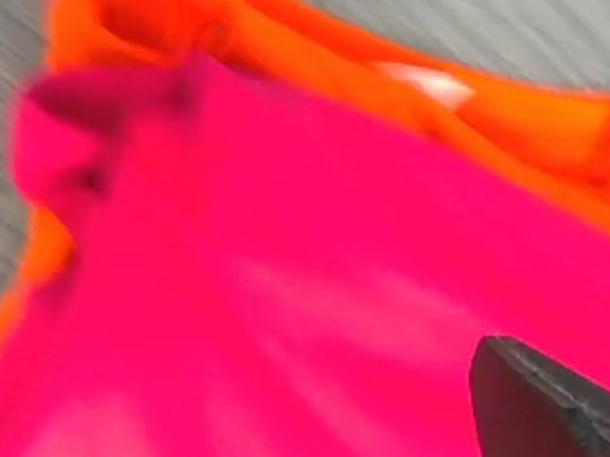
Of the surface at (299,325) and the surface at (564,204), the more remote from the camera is the surface at (564,204).
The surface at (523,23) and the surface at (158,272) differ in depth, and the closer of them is the surface at (158,272).
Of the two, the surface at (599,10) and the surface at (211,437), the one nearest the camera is the surface at (211,437).
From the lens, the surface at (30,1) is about 9.5 in away.
